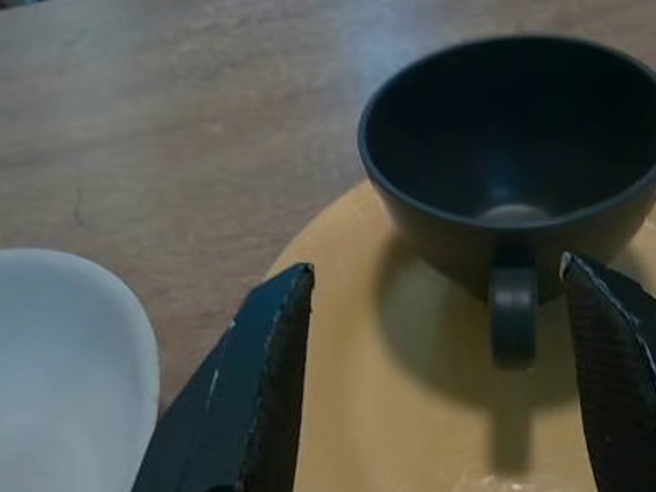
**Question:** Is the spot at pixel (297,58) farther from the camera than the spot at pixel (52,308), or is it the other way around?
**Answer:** spot at pixel (297,58)

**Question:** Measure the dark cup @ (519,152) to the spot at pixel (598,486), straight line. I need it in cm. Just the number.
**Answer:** 18.6

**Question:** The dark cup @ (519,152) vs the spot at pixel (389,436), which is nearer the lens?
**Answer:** spot at pixel (389,436)

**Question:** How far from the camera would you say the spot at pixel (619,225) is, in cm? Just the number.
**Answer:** 18.6

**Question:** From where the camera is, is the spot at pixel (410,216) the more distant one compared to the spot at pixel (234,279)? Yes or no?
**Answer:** no

